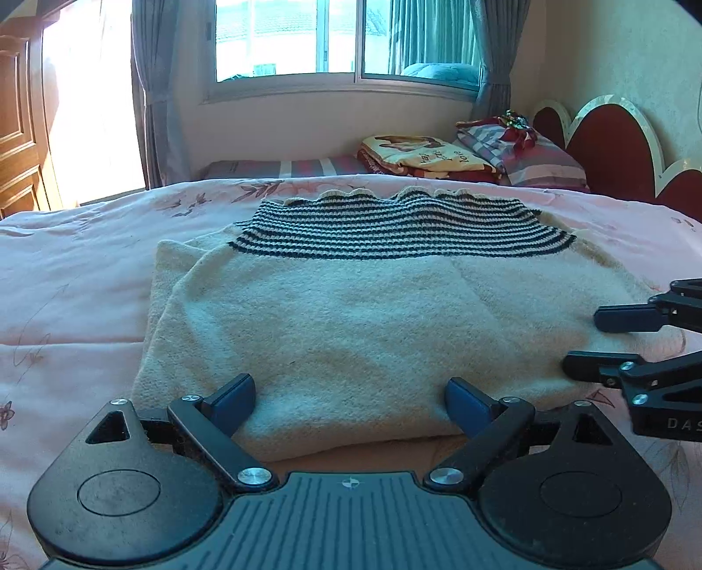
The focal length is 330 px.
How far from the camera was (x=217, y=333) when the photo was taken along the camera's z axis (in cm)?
16.1

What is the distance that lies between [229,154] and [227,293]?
178.6 cm

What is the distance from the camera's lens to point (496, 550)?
0.038 m

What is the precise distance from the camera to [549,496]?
0.045 m

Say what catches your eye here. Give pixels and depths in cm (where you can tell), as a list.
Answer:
- pink floral bedspread (87, 280): 22.7 cm
- cream knit sweater (351, 315): 18.0 cm
- striped pillow (535, 158): 118.3 cm
- red headboard (614, 149)

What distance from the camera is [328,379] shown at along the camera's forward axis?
0.147 meters

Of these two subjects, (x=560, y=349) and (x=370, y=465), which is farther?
(x=560, y=349)

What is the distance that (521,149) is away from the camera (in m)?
1.211

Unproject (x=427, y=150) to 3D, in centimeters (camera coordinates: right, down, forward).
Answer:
(36.0, -72.4, 140.0)

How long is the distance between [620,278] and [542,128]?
6.687 ft

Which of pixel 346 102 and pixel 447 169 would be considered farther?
pixel 346 102

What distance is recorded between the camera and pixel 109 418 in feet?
0.233

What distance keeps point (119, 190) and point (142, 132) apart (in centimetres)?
110.5

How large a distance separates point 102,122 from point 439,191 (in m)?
2.868

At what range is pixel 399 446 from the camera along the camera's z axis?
0.444 ft

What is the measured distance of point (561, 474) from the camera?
5.1cm

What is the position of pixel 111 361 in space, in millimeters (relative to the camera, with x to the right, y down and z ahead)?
(-143, 34, 155)

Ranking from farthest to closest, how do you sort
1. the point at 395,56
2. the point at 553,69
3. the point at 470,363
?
the point at 395,56
the point at 553,69
the point at 470,363
